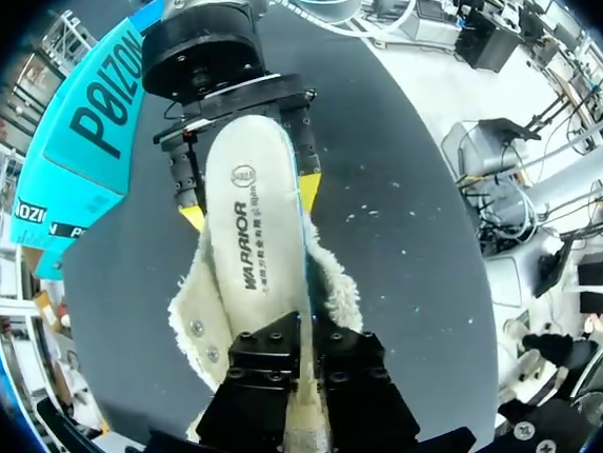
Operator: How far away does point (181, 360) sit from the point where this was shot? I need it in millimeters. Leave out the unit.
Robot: 183
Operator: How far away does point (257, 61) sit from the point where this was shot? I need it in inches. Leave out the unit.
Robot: 4.2
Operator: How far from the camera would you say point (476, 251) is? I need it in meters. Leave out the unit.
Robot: 0.179
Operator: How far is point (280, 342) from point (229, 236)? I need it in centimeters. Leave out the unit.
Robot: 6.6
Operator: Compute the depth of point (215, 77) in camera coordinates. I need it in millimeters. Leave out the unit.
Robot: 112
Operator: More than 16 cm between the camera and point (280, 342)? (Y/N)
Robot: N
